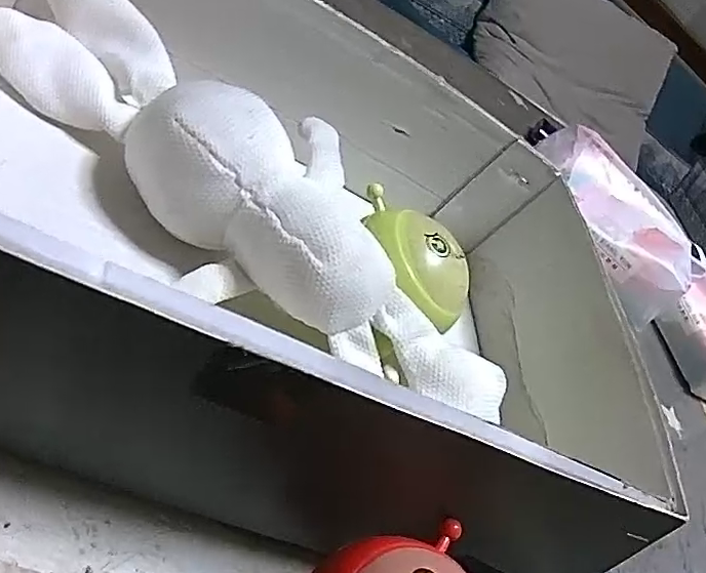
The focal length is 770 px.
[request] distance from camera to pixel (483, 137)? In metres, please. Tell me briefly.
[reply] Pixel (483, 137) has a depth from the camera of 0.327 metres.
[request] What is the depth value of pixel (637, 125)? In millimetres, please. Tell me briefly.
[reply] The camera sees pixel (637, 125) at a depth of 2045 millimetres.
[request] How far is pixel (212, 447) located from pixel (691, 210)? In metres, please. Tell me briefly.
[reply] The segment joining pixel (212, 447) and pixel (691, 210) has a length of 2.376 metres.
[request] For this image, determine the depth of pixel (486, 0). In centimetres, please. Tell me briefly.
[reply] From the lens, pixel (486, 0) is about 194.1 centimetres away.
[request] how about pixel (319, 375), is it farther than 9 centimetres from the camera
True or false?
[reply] True.
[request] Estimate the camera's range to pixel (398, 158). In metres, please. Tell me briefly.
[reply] Seen from the camera, pixel (398, 158) lies at a depth of 0.333 metres.
